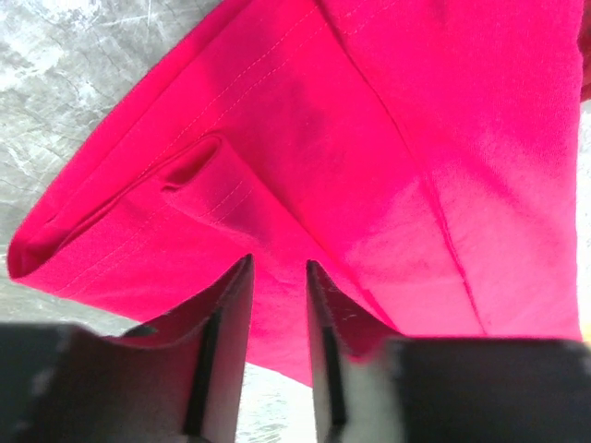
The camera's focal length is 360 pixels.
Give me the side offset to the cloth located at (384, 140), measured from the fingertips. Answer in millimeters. right 45 mm
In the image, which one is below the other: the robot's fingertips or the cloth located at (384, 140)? the robot's fingertips
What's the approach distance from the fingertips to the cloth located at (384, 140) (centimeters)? 4.9 cm
